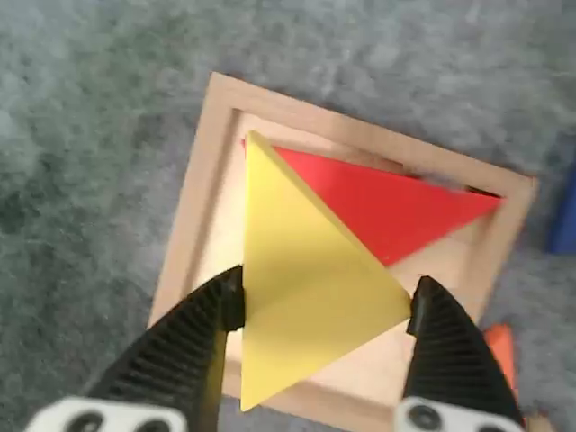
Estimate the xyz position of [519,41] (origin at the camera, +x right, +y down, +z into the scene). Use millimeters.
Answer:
(84, -60, 145)

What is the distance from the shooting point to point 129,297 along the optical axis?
0.182 meters

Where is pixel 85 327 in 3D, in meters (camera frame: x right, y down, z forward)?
(-0.090, 0.053, 0.187)

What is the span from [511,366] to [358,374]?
63 millimetres

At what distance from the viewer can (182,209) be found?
0.529 feet

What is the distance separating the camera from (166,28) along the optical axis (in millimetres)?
155

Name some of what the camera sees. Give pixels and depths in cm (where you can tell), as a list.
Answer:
- red triangle [386, 211]: 15.6 cm
- square wooden tray [187, 242]: 16.4 cm
- yellow triangle [301, 279]

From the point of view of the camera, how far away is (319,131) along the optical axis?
0.153 metres

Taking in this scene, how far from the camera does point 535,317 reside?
6.61 inches

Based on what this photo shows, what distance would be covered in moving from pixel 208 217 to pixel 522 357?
144 millimetres

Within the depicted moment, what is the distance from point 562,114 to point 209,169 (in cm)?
13.2

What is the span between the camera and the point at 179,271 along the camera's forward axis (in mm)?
168

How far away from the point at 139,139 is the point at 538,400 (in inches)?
7.96

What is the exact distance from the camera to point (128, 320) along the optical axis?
7.26 inches

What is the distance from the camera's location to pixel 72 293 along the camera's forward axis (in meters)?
0.184
